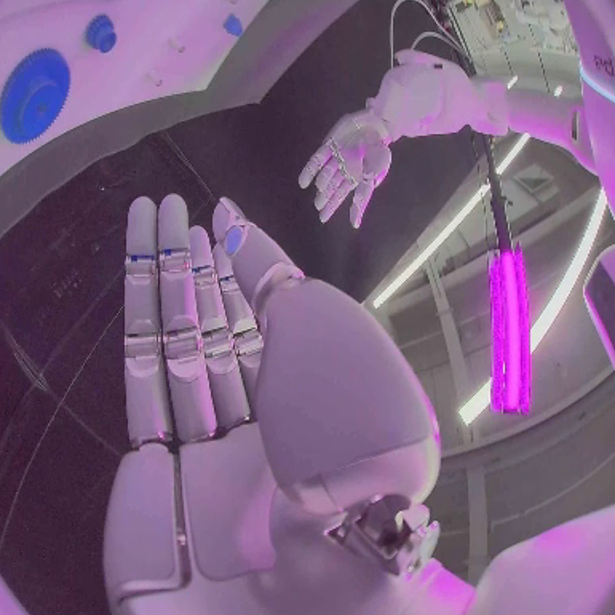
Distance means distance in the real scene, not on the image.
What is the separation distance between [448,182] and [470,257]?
230.0 centimetres

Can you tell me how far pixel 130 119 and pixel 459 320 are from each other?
10.646 feet

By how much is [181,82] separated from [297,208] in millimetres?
807

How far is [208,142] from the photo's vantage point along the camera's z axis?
2.479 feet

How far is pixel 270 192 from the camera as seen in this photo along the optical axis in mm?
940

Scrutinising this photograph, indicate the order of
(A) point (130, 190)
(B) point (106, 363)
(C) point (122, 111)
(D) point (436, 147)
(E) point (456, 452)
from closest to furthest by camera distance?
(C) point (122, 111)
(B) point (106, 363)
(A) point (130, 190)
(D) point (436, 147)
(E) point (456, 452)

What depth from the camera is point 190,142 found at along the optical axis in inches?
28.73

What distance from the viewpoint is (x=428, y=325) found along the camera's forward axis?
263.5 centimetres

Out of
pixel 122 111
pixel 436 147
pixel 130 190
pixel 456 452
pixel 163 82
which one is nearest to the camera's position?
pixel 122 111

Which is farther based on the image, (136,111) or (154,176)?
(154,176)

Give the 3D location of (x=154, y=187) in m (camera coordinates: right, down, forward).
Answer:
(-0.605, -0.375, 0.656)

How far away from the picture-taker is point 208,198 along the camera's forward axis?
876 mm

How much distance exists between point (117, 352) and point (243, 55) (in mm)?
726

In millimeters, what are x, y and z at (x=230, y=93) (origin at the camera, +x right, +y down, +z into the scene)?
(-177, -406, 384)

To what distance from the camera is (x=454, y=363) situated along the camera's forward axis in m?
1.894

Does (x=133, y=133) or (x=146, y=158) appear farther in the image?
(x=146, y=158)

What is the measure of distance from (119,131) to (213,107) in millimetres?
282

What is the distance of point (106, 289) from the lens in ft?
1.602

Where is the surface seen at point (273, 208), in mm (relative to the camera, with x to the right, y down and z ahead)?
(-159, -382, 977)

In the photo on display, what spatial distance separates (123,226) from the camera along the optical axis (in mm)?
546

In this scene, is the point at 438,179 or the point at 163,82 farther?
the point at 438,179

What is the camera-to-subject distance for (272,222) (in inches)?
39.33

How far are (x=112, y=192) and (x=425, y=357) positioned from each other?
3215 millimetres
